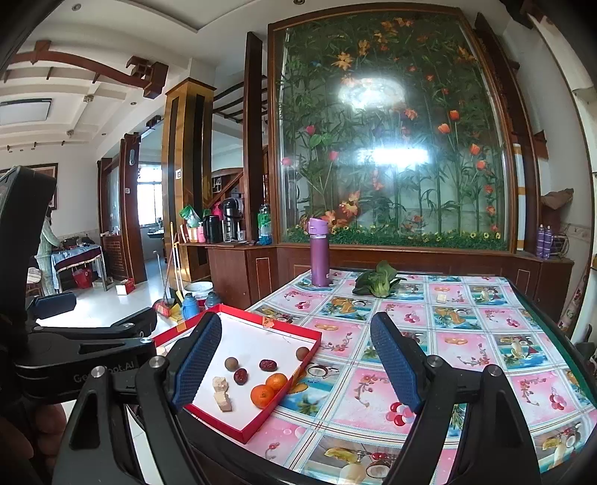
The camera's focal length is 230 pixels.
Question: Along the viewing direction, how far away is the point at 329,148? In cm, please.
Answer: 154.4

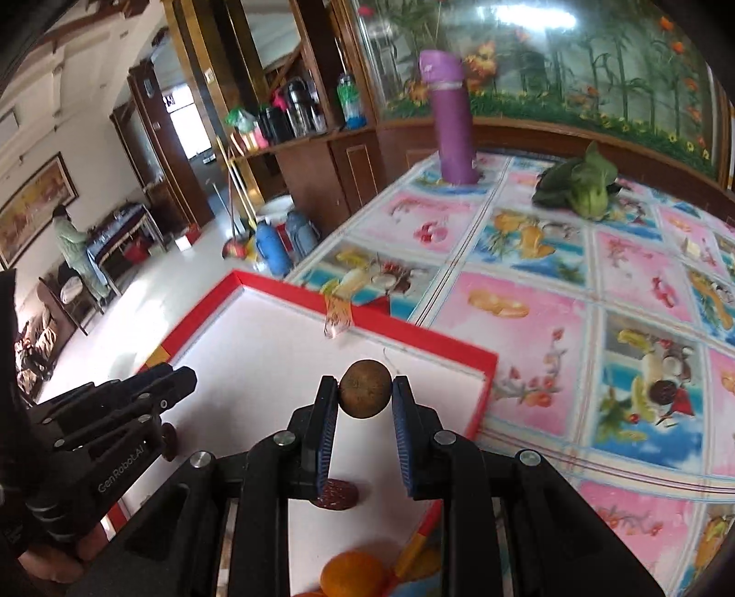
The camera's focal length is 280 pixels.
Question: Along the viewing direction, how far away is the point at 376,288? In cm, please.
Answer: 27.1

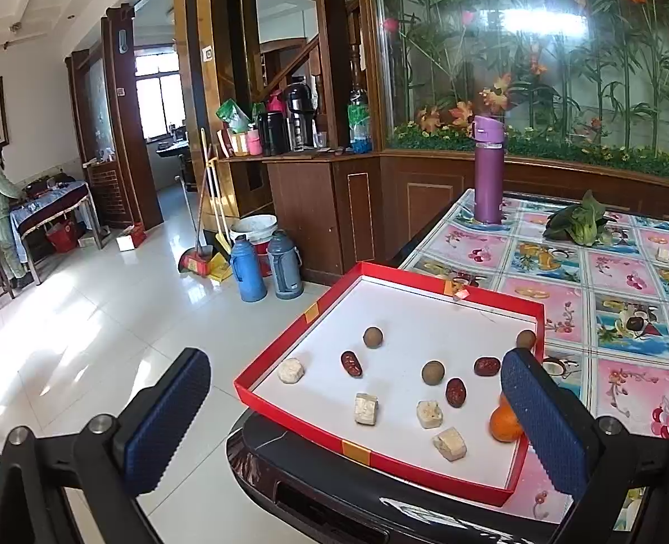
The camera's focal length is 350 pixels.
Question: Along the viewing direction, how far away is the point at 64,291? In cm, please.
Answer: 226.4

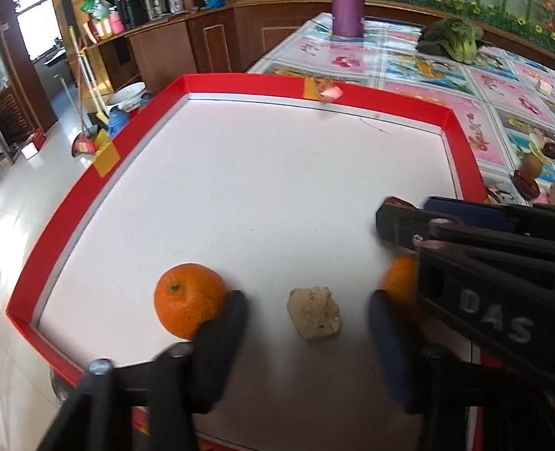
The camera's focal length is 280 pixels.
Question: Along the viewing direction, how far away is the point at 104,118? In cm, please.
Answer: 166.1

